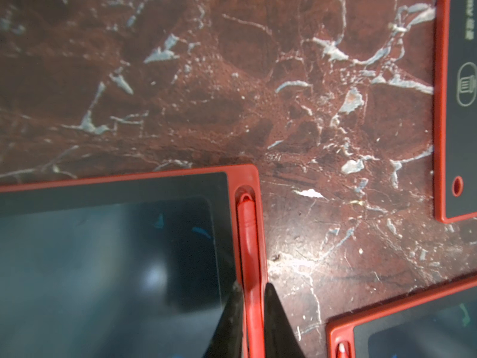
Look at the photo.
What's the lateral misalignment of the writing tablet at 60,263 relative to the jaws?
8.6 cm left
Would the jaws have to travel up or down in the wrist-cam image to be aimed directly at the writing tablet at 60,263?
up
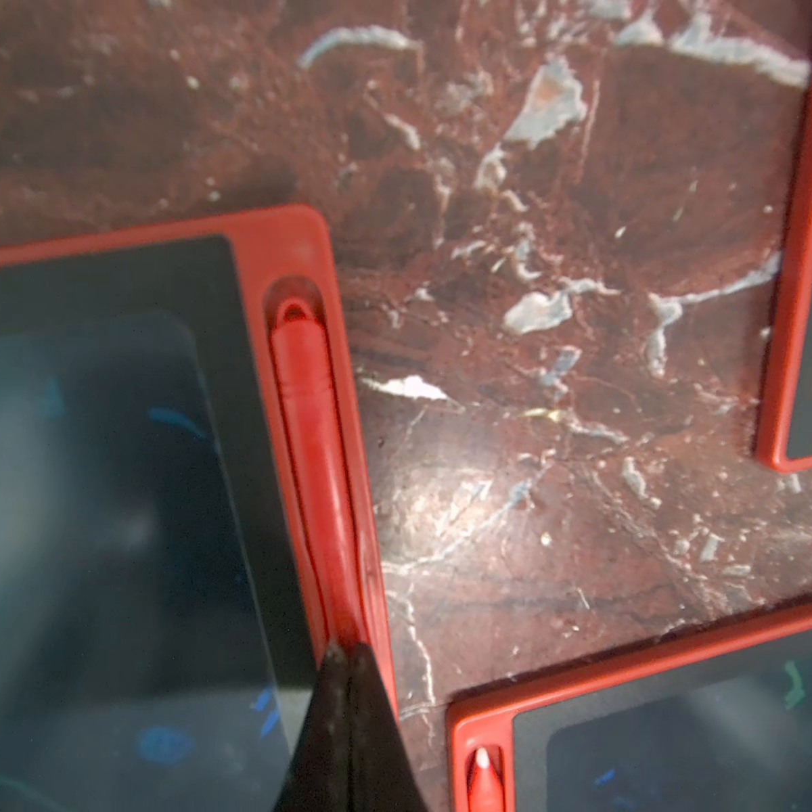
What's the lateral misalignment of the stylus relative to the jaws?
0.7 cm left
Would the jaws have to travel up or down in the wrist-cam image to be aimed directly at the stylus?
up
